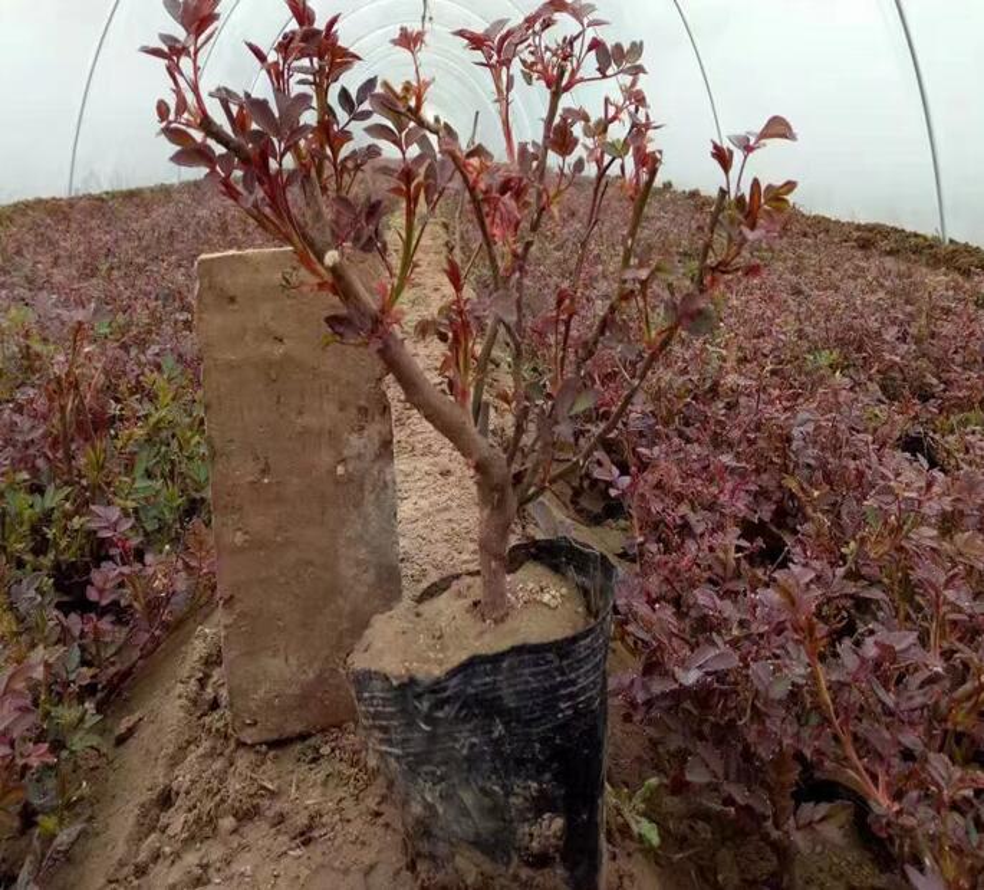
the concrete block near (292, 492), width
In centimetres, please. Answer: 8.8
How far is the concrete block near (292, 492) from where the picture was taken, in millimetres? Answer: 687
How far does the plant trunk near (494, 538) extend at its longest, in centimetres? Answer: 7.0
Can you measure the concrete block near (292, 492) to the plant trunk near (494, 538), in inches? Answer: 5.1
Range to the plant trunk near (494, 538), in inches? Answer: 23.8
